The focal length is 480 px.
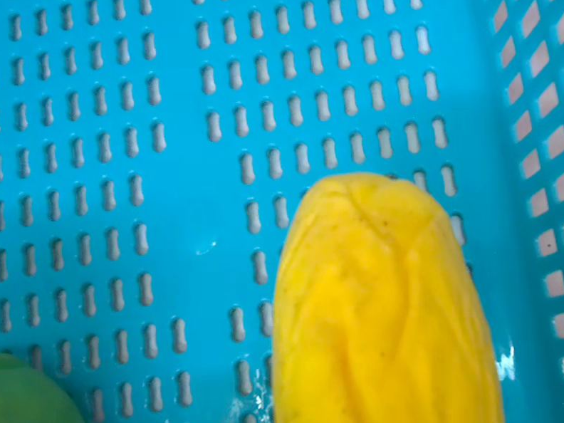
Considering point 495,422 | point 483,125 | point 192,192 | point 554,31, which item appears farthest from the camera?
point 192,192

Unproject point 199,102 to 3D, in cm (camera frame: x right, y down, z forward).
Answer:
(-2.5, -3.3, 17.5)

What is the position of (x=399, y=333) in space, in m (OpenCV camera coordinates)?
(0.017, 0.016, 0.065)

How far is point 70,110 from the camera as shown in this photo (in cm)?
18.6

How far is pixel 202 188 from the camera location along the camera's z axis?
6.60 inches

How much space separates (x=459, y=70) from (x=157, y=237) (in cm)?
11.0

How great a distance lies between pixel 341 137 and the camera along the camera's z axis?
6.25 inches

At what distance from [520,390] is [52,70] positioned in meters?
0.184

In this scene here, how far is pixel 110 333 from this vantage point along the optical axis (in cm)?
16.4

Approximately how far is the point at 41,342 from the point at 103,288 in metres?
0.024

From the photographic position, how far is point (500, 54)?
5.45 inches

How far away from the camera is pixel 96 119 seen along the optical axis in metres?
0.182

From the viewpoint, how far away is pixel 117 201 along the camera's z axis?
17.4 centimetres

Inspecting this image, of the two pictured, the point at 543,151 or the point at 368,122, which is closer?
the point at 543,151

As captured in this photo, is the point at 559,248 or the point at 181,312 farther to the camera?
the point at 181,312

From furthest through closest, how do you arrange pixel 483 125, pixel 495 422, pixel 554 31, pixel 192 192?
1. pixel 192 192
2. pixel 483 125
3. pixel 554 31
4. pixel 495 422

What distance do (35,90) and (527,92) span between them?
161mm

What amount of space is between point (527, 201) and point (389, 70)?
0.204 ft

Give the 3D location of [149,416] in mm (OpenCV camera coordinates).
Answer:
(-39, 60, 154)

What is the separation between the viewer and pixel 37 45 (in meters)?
0.195

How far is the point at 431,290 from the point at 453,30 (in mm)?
116

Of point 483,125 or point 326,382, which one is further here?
point 483,125

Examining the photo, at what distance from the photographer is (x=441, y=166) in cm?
14.8
